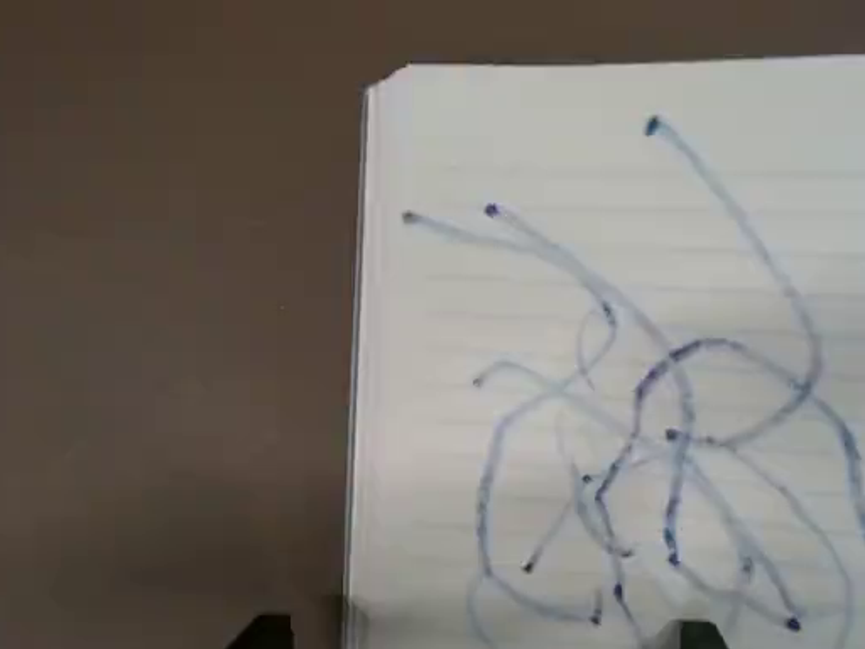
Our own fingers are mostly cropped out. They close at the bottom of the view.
Q: Tell me if the notebook near (701, 347) is further right than the fingers.
A) Yes
B) No
A: A) Yes
Q: Please tell me how far I should go up or down in the gripper's frame to center on the notebook near (701, 347).
A) up: 67 millimetres
B) down: 67 millimetres
A: A) up: 67 millimetres
